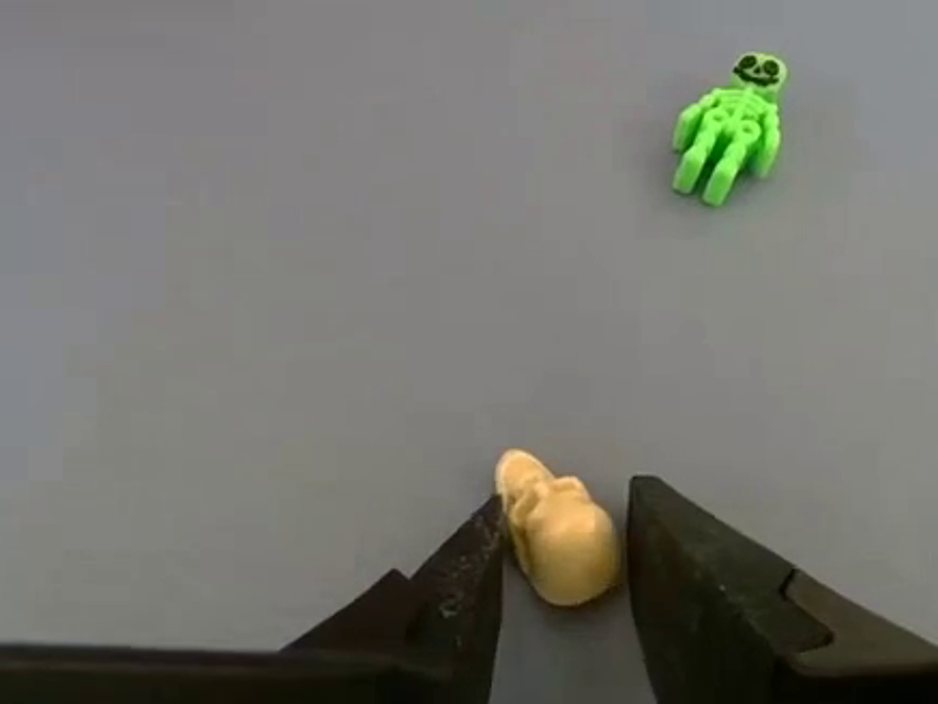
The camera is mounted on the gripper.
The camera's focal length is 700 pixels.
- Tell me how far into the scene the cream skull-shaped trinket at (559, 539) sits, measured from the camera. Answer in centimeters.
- About 9.6 centimeters
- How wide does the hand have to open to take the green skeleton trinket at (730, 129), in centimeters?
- About 1.9 centimeters
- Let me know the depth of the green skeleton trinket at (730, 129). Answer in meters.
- About 0.133 meters
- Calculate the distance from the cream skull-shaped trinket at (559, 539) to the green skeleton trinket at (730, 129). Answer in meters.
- About 0.089 meters
